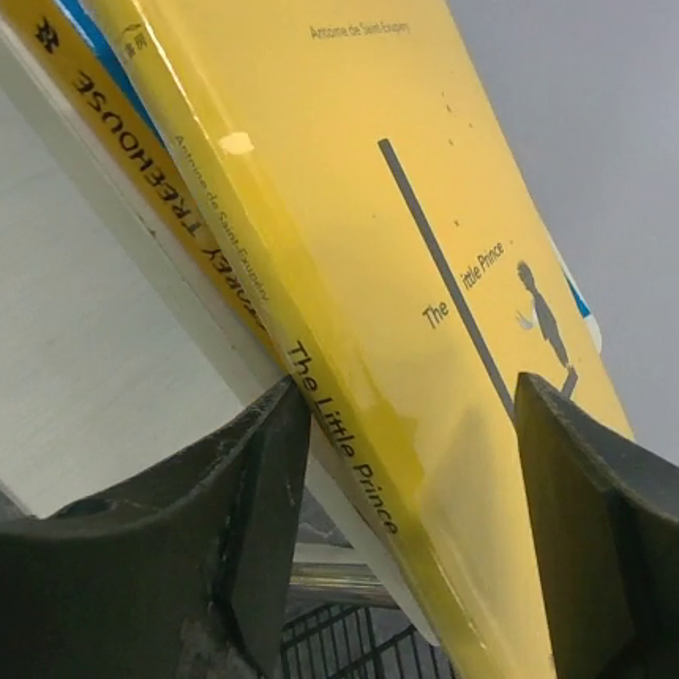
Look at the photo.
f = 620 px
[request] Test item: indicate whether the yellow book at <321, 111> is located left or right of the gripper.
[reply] left
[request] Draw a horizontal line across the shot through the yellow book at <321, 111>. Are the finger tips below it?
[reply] yes
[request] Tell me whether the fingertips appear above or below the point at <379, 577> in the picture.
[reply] above
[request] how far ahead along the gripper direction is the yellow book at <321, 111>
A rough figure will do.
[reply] 5 centimeters
